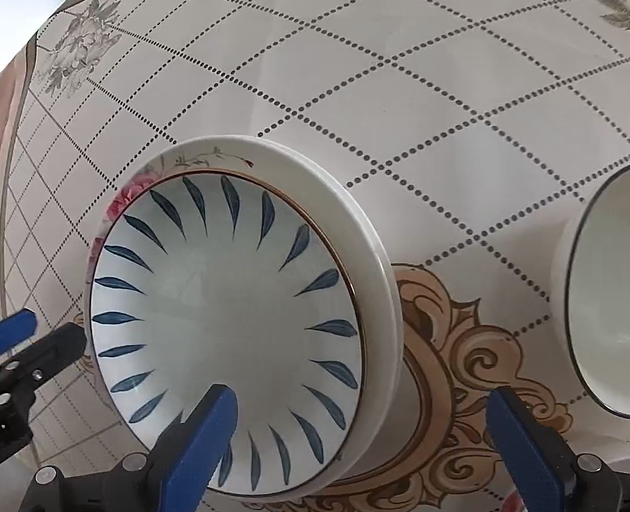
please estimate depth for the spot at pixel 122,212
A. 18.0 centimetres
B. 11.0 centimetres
A. 18.0 centimetres
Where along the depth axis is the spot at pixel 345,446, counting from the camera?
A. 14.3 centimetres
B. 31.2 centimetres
A. 14.3 centimetres
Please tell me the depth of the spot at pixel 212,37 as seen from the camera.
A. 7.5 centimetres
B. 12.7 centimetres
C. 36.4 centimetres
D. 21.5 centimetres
D. 21.5 centimetres
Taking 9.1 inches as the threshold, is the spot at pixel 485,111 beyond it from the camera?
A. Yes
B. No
B. No
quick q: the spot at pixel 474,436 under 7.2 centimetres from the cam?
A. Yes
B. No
B. No
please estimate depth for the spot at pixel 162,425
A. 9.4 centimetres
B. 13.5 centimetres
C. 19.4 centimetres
C. 19.4 centimetres
